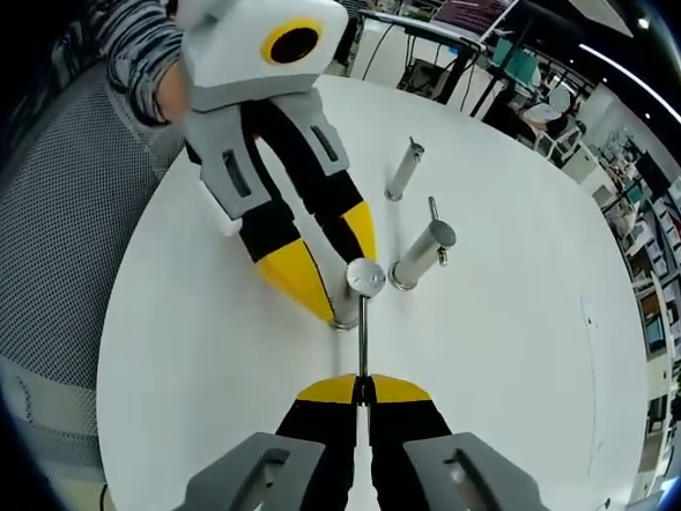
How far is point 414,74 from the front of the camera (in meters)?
1.70

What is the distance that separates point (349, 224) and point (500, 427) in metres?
0.21

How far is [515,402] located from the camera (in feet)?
0.48

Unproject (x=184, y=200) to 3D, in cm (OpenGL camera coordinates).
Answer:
(-14.6, 5.3, -19.1)

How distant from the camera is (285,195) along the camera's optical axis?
8.33 inches

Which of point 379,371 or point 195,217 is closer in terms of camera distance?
point 379,371

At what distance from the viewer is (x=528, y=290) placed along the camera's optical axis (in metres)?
0.21

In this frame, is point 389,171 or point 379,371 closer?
point 379,371

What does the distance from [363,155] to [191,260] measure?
0.21 m

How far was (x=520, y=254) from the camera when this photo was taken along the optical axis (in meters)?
0.24

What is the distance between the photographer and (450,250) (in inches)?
8.51

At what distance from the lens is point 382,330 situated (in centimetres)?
16.7

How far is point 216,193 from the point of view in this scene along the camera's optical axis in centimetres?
9.7

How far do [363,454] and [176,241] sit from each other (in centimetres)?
21.4

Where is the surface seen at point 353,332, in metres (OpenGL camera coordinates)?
(0.009, -0.053, -0.163)

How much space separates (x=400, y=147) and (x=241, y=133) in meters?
0.24

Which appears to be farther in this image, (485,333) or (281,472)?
(485,333)
